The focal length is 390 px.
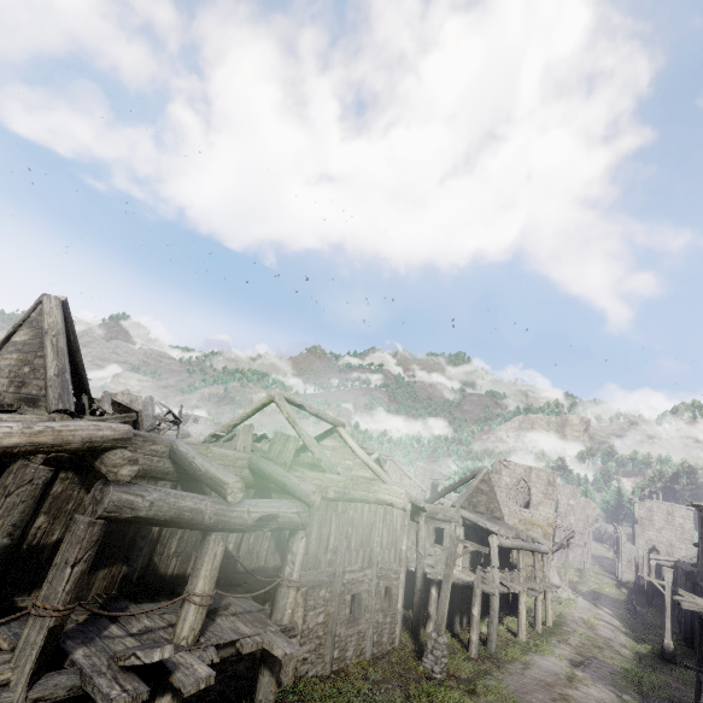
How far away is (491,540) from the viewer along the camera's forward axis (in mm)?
21240

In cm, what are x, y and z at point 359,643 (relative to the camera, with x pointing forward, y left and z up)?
(1378, -28, -1035)

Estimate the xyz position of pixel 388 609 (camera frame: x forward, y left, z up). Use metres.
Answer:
(15.79, -1.50, -10.50)

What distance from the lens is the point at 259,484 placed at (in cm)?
1044

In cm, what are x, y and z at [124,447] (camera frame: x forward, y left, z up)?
(596, 352, -151)

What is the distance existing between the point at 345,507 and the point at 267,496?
12.7 feet

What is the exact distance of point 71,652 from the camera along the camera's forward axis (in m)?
5.38

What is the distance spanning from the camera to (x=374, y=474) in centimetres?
1855

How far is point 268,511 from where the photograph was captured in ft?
25.7

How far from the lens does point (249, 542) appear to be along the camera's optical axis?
10142 mm

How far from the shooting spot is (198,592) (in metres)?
6.56

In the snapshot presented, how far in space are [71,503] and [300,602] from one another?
7.42 metres

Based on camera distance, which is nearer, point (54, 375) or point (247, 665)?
point (54, 375)

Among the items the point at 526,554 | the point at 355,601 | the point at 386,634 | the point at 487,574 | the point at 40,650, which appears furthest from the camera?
the point at 526,554

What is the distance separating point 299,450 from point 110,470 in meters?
16.5

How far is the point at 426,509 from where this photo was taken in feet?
62.0

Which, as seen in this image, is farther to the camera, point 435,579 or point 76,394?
point 435,579

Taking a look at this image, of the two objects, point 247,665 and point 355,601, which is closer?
point 247,665

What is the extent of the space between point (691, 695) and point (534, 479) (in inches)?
756

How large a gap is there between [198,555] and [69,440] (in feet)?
10.0

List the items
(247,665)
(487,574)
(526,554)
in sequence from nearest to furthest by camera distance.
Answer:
(247,665) → (487,574) → (526,554)

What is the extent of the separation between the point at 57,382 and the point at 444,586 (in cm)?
1492

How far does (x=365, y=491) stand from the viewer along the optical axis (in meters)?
14.8
